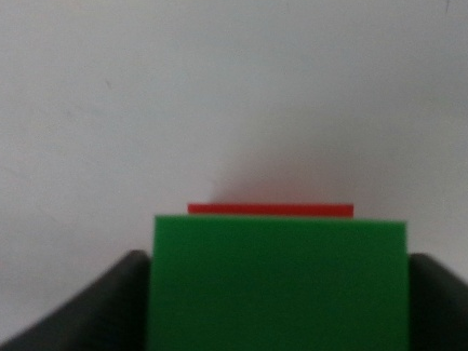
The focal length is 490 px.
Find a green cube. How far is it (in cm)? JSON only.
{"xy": [270, 284], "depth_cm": 9.9}
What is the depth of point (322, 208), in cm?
19.3
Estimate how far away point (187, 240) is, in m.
0.097
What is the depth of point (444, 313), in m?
0.094
